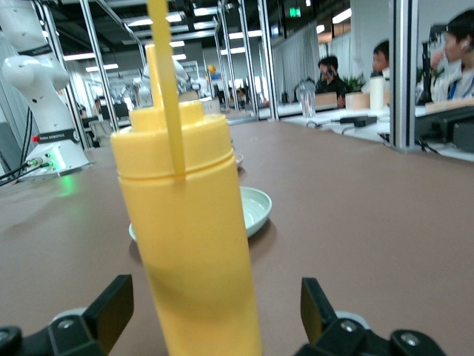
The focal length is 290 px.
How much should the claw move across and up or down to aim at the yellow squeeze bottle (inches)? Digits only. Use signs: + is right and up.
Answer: (-0.6, +2.5)
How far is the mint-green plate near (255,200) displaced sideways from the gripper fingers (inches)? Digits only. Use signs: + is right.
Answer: +1.6
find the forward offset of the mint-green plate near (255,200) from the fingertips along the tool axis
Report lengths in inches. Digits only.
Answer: 11.0
